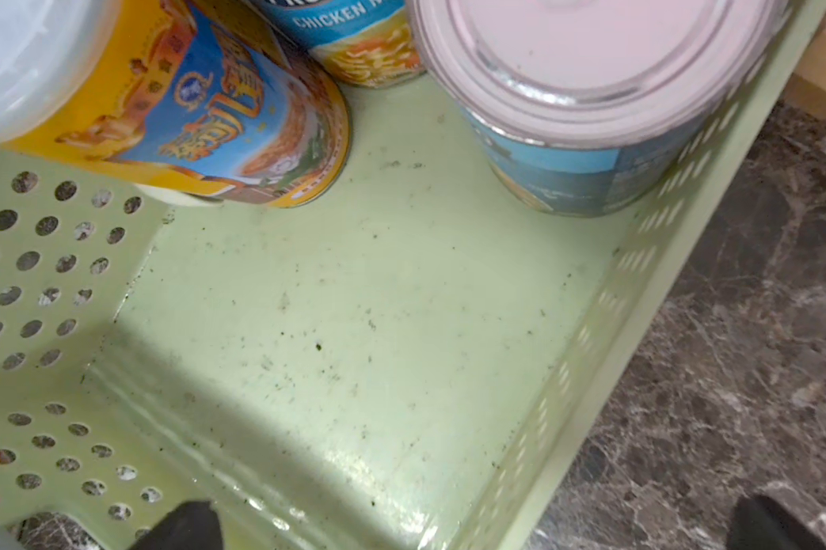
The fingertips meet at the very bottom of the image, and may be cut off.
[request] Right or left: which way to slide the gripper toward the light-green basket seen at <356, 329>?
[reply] Left.
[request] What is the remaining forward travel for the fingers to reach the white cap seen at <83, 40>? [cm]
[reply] 5.3 cm.
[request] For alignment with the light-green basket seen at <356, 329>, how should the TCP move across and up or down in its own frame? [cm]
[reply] 5.1 cm to the left / 5.6 cm down.
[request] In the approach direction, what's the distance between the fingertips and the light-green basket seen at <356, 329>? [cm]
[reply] 13.1 cm.
